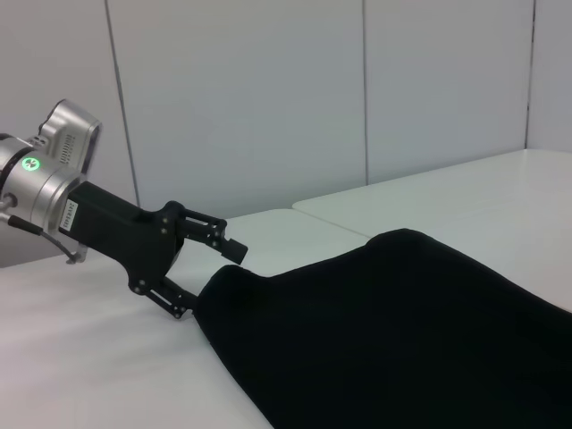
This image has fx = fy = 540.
Question: I'd like to know which is nearer the camera: the surface at <301, 218> or the surface at <357, 266>.
Answer: the surface at <357, 266>

Question: From the camera, how far is the surface at <469, 374>?
Answer: roughly 37.8 centimetres

Question: Which is nearer to the camera, would you say: the surface at <293, 79> or the surface at <53, 302>?
Answer: the surface at <53, 302>

Question: Which is nearer in depth, the surface at <263, 174> or the surface at <24, 46>?
Answer: the surface at <24, 46>

Question: How far from the surface at <469, 374> is the surface at <263, 174>?
Answer: roughly 54.7 centimetres

